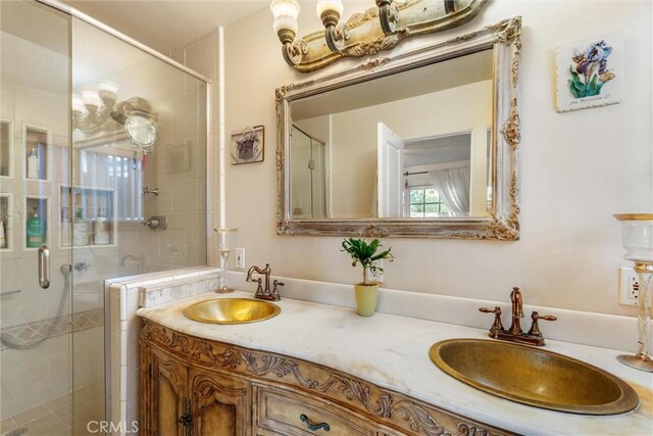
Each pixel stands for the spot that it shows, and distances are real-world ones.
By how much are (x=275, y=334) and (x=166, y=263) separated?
1103mm

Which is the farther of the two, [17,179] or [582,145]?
[17,179]

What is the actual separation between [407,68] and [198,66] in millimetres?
1437

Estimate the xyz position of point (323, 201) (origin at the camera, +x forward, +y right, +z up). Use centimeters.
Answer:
(145, -1, 8)

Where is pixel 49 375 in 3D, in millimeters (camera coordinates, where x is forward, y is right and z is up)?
(1448, -1384, -785)

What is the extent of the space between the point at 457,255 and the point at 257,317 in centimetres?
93

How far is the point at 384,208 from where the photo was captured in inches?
50.4

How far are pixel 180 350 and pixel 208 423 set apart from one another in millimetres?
272

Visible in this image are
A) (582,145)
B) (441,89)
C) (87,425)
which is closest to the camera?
(582,145)

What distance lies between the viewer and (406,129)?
124 cm

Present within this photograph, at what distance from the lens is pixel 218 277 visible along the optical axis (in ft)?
5.54

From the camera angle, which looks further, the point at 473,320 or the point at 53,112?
the point at 53,112

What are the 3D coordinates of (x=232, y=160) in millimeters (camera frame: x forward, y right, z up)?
(1771, -577, 349)

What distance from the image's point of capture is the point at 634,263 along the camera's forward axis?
2.83 feet

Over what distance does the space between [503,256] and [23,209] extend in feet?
7.44

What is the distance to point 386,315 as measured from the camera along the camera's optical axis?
121 centimetres

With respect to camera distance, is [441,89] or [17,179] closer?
[441,89]

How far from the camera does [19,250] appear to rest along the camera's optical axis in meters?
1.51

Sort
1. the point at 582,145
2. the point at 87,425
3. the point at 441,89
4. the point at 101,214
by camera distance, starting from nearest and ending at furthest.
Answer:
1. the point at 582,145
2. the point at 441,89
3. the point at 87,425
4. the point at 101,214

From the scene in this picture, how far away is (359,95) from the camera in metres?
1.35

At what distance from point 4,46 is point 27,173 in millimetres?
601

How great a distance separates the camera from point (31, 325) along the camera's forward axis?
57.7 inches

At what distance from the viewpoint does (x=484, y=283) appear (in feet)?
3.53
